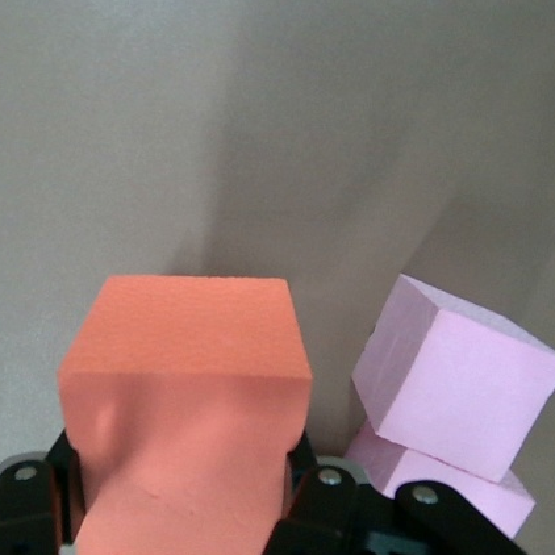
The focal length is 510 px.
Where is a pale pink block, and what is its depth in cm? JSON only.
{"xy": [391, 464], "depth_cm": 22.5}
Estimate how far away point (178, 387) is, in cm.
11.7
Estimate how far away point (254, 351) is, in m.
0.12
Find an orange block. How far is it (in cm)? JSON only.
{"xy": [186, 371], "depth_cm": 11.6}
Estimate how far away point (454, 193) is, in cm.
25.1
